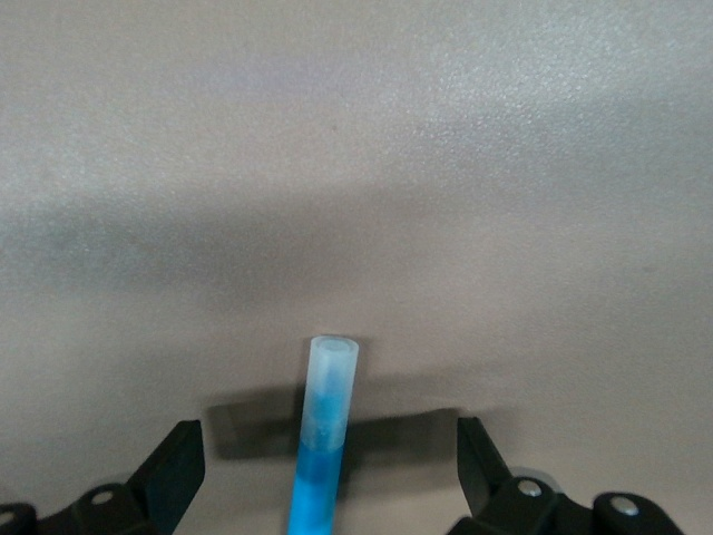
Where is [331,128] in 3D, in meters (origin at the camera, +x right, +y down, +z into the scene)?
(-0.008, -0.042, 0.127)

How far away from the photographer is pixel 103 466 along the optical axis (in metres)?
0.153

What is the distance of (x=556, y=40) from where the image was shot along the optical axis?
12.2 centimetres

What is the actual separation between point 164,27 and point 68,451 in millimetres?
145

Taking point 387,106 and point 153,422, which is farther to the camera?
point 153,422

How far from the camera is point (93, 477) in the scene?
0.154m

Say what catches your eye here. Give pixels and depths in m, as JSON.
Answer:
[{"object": "blue marker", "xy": [321, 436], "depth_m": 0.139}]

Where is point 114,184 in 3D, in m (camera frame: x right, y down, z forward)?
(-0.075, -0.026, 0.131)

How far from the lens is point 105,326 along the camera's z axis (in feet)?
0.462

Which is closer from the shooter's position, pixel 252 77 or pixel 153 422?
pixel 252 77

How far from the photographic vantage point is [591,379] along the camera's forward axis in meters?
0.146

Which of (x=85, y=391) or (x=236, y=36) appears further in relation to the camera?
(x=85, y=391)

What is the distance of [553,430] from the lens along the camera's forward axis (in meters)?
0.150

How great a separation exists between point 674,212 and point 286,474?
0.156 m

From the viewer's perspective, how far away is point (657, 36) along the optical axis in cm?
12.2

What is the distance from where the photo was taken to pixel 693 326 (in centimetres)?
14.1

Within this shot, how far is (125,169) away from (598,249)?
14.9 centimetres

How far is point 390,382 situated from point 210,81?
0.109 m
